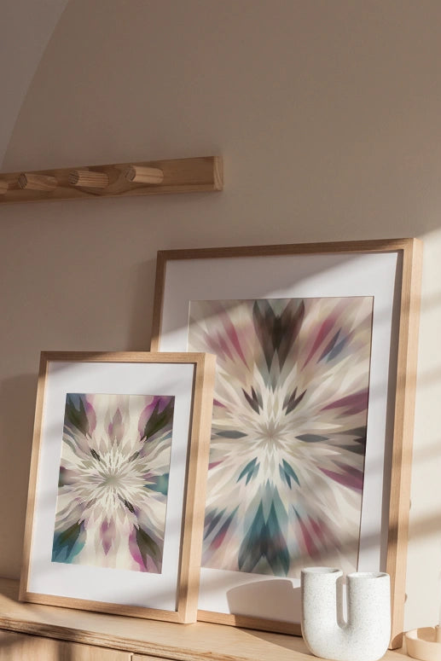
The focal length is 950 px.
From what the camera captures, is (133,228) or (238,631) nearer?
(238,631)

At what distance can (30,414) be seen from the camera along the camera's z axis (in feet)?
6.82

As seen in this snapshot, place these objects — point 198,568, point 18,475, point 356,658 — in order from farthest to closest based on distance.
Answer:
point 18,475 → point 198,568 → point 356,658

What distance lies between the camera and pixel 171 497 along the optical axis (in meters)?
1.74

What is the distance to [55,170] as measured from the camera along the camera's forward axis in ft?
6.72

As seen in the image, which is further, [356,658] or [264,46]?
[264,46]

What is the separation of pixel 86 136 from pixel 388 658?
48.7 inches

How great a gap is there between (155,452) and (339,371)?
0.38m

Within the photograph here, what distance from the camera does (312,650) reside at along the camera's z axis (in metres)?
1.48

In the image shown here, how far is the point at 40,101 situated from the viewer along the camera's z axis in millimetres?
2143

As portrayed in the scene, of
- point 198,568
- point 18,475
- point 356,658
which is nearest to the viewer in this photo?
point 356,658

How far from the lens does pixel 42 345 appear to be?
208 centimetres

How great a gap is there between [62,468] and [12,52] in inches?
38.3

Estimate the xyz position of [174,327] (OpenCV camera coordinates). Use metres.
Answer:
(-0.09, -0.01, 1.87)

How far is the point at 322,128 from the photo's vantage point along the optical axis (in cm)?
178

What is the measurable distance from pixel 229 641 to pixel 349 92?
100cm

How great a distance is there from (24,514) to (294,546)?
2.22ft

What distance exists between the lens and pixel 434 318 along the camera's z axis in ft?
5.41

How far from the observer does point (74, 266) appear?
81.1 inches

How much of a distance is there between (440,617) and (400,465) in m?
0.25

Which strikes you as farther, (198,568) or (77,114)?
(77,114)

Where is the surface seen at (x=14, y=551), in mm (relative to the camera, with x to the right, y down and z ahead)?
(-450, 484, 2065)

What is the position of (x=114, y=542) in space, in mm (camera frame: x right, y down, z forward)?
(-201, 403, 1794)
